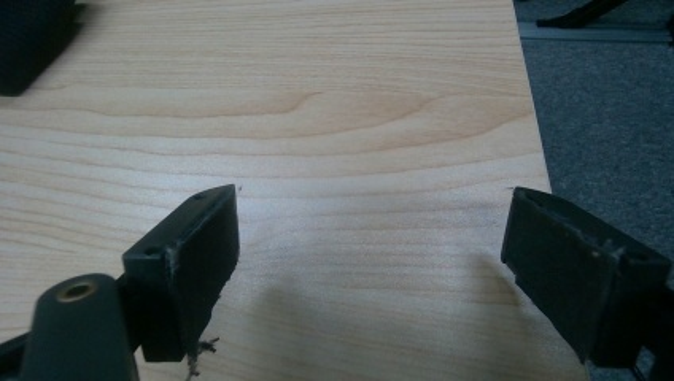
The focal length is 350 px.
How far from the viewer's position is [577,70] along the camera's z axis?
108.1 centimetres

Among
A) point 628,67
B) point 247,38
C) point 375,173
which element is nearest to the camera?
point 375,173

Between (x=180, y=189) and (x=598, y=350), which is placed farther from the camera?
(x=180, y=189)

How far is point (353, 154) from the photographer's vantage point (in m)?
0.138

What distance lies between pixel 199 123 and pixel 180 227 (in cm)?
9.7

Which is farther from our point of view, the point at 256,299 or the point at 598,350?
the point at 256,299

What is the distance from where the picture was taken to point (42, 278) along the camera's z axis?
122 mm

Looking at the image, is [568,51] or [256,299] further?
[568,51]

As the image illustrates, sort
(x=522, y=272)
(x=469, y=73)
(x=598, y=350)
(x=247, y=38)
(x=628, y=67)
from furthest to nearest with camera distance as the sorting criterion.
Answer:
(x=628, y=67) → (x=247, y=38) → (x=469, y=73) → (x=522, y=272) → (x=598, y=350)

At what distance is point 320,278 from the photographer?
0.112 m

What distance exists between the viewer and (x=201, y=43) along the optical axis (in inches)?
7.39

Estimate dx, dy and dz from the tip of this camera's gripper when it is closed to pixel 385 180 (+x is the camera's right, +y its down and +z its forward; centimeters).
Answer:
(1.0, -1.0, 1.8)

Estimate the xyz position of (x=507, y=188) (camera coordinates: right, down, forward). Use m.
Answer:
(0.062, -0.001, 0.124)

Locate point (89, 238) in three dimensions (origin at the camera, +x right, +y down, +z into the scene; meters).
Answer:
(-0.092, 0.018, 0.128)

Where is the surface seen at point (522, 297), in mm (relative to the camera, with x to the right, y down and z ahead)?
(56, 33, 104)

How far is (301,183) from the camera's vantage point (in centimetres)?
13.3

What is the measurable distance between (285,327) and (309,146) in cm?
7.1

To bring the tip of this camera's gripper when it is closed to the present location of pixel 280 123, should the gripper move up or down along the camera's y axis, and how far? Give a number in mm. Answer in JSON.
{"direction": "up", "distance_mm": 36}

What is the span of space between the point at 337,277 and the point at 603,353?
69 mm

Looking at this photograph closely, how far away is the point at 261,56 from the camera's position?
177mm

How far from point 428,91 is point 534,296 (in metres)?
0.099

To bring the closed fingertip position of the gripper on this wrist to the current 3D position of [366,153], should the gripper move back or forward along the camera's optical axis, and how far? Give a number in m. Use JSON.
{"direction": "forward", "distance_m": 0.026}

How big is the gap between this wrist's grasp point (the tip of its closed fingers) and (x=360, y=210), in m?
0.012

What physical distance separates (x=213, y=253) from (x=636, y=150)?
3.854 feet

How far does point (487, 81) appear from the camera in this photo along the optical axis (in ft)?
0.504

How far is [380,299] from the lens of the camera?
0.350 ft
